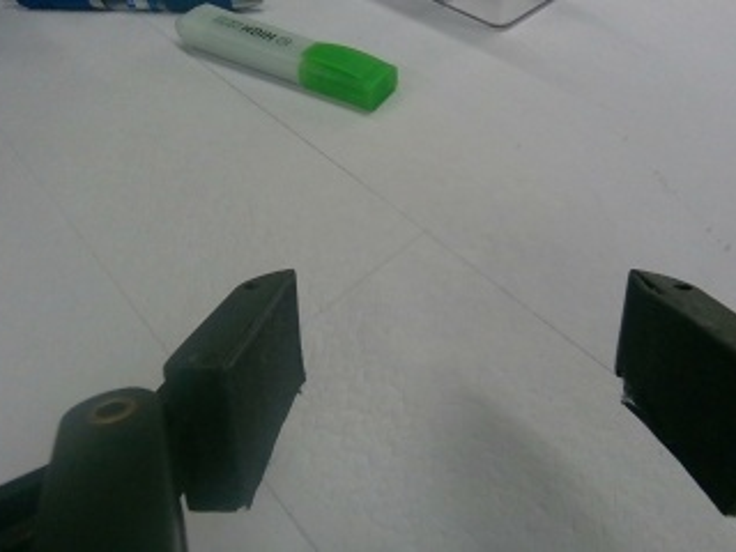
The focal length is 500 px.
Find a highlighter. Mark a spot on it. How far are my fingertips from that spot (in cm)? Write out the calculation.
Where the fingertips would meet: at (455, 304), depth ≈ 11.2 cm
Highlighter: at (332, 70), depth ≈ 22.2 cm
Forward = object depth - fingertip depth = 22.2 - 11.2 = 11.0 cm
Right of the fingertips ≈ -4.6 cm
Down from the fingertips ≈ -9.8 cm
Straight-line distance = √(forward² + right² + down²) = √(11.0² + (-4.6)² + (-9.8)²) = 15.4 cm
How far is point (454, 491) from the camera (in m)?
0.132
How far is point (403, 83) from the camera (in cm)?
23.7
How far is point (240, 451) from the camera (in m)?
0.069
